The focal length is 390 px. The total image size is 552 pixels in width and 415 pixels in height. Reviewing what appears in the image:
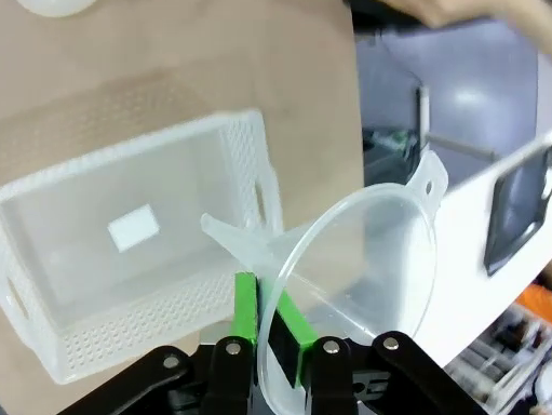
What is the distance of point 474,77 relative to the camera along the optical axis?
6.930 ft

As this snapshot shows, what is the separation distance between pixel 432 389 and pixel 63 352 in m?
0.418

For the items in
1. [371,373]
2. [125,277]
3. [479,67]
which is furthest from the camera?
[479,67]

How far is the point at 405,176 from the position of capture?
1.347 m

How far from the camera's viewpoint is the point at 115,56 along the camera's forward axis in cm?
34.3

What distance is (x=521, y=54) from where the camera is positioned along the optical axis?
7.731 feet

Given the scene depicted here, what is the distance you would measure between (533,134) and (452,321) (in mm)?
2716

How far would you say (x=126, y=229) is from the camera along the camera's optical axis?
0.410m

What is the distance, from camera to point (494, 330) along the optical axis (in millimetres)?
3512

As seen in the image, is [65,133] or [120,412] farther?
[65,133]

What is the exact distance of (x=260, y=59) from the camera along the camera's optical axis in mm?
427

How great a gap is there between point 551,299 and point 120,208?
4184 mm

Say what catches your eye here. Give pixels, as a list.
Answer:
- clear funnel (378,258)

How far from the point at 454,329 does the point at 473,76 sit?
1.771 metres

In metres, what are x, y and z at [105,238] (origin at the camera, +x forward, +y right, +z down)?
(0.399, -0.187, 0.035)

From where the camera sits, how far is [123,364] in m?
0.452

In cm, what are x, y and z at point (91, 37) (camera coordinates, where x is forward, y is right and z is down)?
(32.4, -17.8, -16.6)

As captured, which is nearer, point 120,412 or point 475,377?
point 120,412
